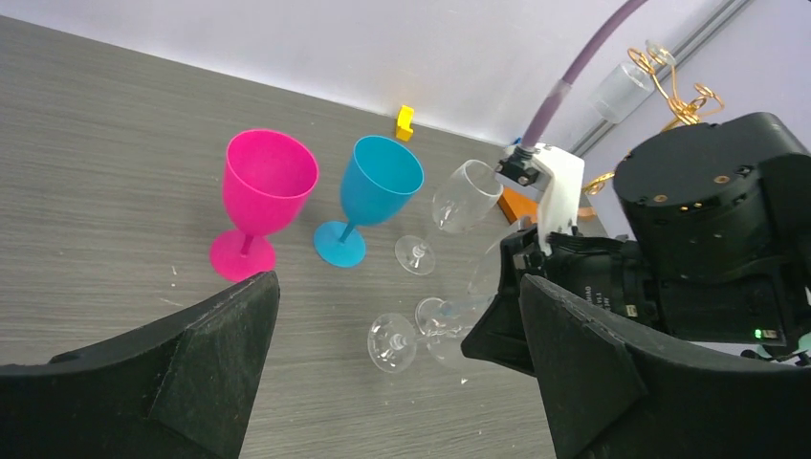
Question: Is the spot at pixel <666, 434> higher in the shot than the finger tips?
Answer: No.

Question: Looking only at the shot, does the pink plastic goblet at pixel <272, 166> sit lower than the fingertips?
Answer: No.

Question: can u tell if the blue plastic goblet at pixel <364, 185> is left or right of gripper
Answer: Left.

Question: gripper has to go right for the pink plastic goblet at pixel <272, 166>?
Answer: No.

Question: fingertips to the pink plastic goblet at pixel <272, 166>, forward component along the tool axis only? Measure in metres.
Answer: ~0.24 metres.

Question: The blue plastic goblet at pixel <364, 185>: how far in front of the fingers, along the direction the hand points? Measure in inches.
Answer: ~9 inches.

